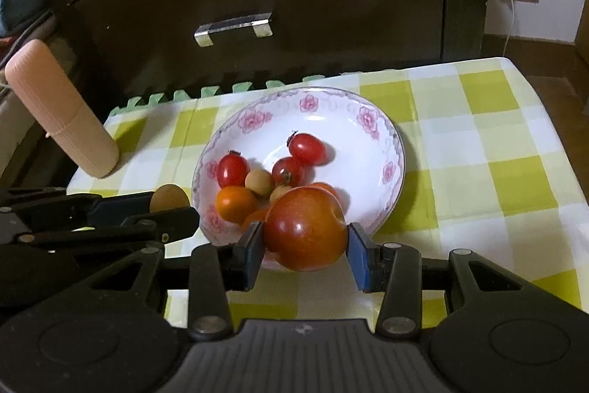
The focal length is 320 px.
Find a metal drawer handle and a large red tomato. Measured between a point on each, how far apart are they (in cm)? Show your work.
Metal drawer handle: at (234, 27), depth ≈ 32.5 cm
Large red tomato: at (306, 228), depth ≈ 12.9 cm
Offset across the image ≈ 18.4 cm
Depth offset = 32.5 - 12.9 = 19.6 cm
Distance = √(offset across the image² + depth offset²) = √(18.4² + 19.6²) = 26.9 cm
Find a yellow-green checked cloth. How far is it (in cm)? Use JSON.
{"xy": [495, 157], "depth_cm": 25.9}
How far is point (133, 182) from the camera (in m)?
0.343
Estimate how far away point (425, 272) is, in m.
0.088
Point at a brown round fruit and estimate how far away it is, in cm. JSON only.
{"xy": [169, 198], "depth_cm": 18.7}
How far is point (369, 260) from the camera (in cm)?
10.1
